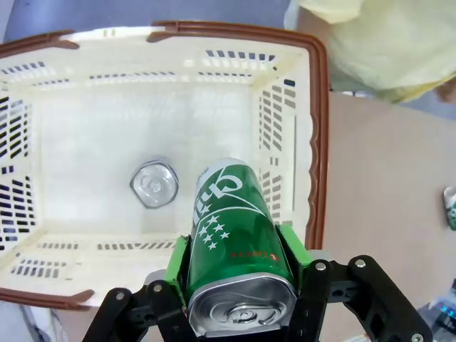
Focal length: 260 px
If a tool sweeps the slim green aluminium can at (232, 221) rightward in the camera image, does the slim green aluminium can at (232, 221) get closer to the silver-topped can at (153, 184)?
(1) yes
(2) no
(2) no
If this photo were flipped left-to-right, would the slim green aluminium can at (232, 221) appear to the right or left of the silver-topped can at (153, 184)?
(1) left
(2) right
(1) left
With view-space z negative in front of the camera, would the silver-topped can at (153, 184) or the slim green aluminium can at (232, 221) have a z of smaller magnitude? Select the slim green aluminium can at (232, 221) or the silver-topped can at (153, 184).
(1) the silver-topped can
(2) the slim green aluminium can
(2) the slim green aluminium can
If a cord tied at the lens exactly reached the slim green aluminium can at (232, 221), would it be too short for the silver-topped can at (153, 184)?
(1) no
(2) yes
(2) yes
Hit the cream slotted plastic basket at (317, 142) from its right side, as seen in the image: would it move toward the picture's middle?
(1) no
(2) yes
(2) yes
